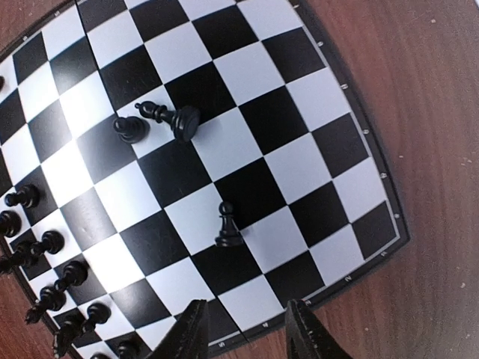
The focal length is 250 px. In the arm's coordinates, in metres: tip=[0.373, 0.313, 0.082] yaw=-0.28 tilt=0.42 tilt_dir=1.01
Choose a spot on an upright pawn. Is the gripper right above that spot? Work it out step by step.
Upright pawn: pixel (229, 229)
Spot straight below the gripper: (236, 268)
Error right in the image ≈ -0.005 m
Error up in the image ≈ 0.027 m
Image right, in the arm's axes = (cos(yaw), sin(yaw)) = (cos(-0.28), sin(-0.28)) = (0.961, -0.276)
Image up, in the arm's axes = (-sin(yaw), cos(yaw)) = (0.276, 0.961)
Move = error right × image right + error up × image up = -0.005 × (0.961, -0.276) + 0.027 × (0.276, 0.961) = (0.003, 0.027) m
Target = tip + move = (0.373, 0.313) + (0.003, 0.027) = (0.376, 0.340) m
Distance to move = √(0.003² + 0.027²) = 0.027 m
Lined up (within 0.02 m)? 0.027 ≥ 0.02, so no
